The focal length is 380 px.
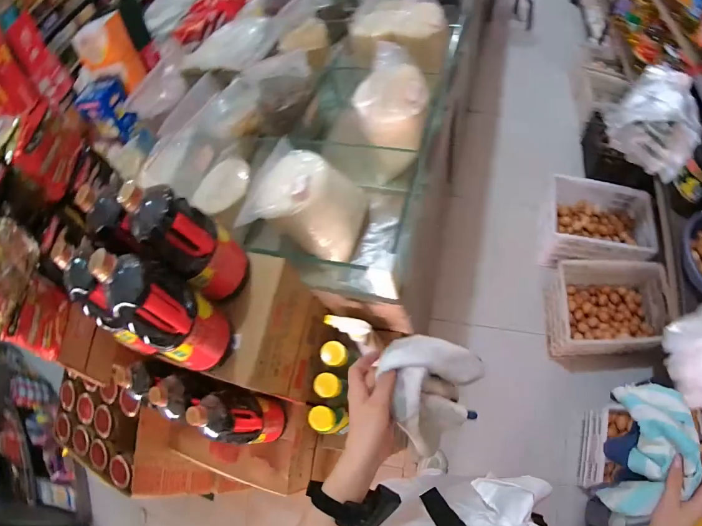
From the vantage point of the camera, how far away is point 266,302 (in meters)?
0.670

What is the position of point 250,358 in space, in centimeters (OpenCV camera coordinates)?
(-17.9, 15.9, 63.2)

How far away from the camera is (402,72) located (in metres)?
0.780

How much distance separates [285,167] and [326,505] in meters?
0.644

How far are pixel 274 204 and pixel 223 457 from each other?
0.622 m

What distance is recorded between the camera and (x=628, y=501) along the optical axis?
10.75 inches

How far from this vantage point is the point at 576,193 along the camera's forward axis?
141.3cm

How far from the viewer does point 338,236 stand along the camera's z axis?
31.92 inches

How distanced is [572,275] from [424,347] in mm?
1215

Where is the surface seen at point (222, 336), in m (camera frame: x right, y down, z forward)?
(-0.222, 0.117, 0.613)

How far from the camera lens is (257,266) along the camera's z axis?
0.687 meters

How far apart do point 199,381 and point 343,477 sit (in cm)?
53.2

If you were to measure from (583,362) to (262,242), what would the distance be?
117.6 centimetres

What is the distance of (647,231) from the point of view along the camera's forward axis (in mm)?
1267

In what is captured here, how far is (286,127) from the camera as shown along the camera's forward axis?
89.2 cm

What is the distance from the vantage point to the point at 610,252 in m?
1.256

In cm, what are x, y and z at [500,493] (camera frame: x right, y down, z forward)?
(18.8, 32.8, 43.8)
